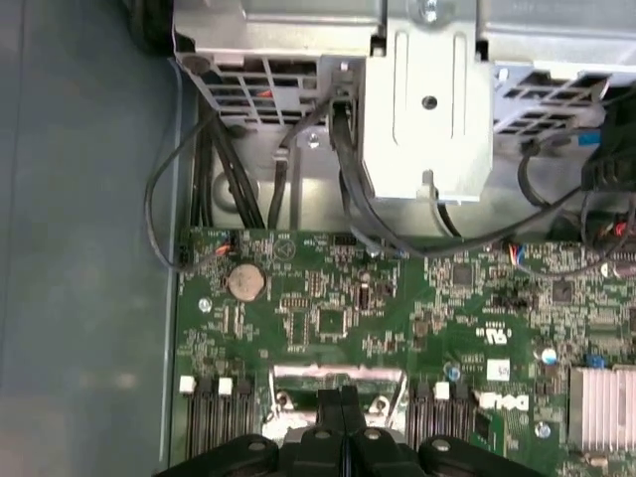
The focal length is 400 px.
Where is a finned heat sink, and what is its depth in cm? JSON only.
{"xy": [602, 406], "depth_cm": 21.4}
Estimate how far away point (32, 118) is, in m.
0.112
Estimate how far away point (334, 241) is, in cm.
22.5
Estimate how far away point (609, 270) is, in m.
0.226
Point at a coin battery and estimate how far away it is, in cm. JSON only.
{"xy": [245, 281], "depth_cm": 21.9}
